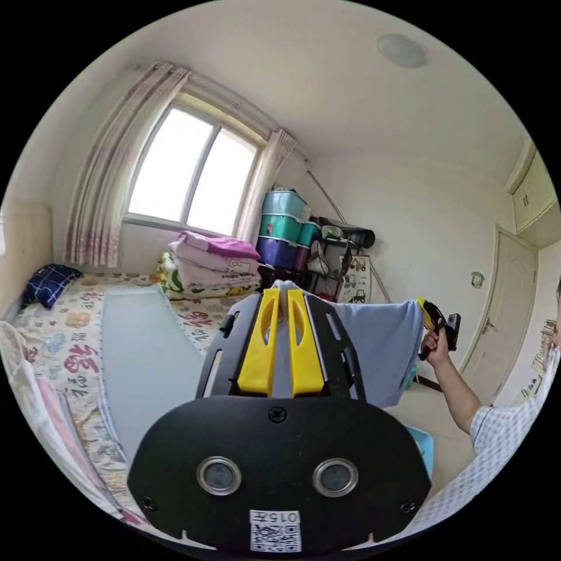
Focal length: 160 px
Is it pixel column 155, row 215 or pixel column 339, row 152 that's farther from the camera? Reply in plain English.
Out of pixel column 155, row 215 and pixel column 339, row 152, the one further from the camera is pixel column 339, row 152.
Find out if pixel column 266, row 211 is farther than 11ft from the camera
no
Can you tell me which is farther away, pixel column 231, row 239 or pixel column 369, row 283? Reply in plain English.
Comparing pixel column 231, row 239 with pixel column 369, row 283, the object at greater depth is pixel column 369, row 283.
Please report the distance between the lens and pixel column 383, row 281. (Unit: feet) Reply in plain English.
The estimated depth of pixel column 383, row 281 from the camera is 6.5ft.
camera to pixel column 342, row 282 distance pls
(Unit: feet) Reply in plain English.
The camera is separated from pixel column 342, row 282 by 6.7ft.
